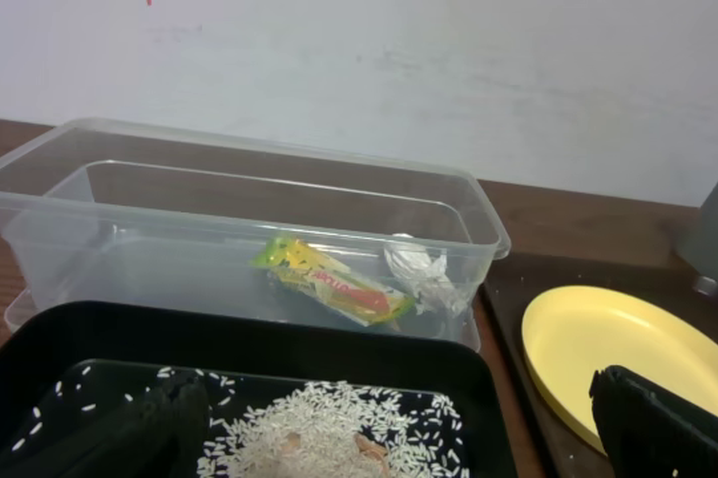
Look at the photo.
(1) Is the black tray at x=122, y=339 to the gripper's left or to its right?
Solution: left
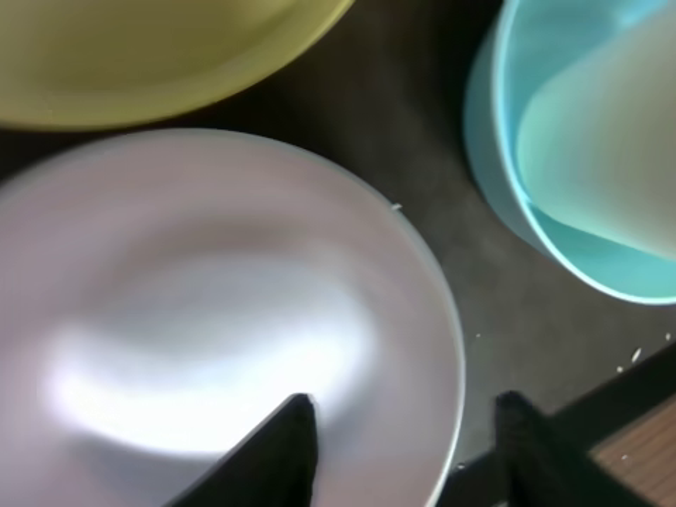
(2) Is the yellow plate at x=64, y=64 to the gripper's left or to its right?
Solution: left
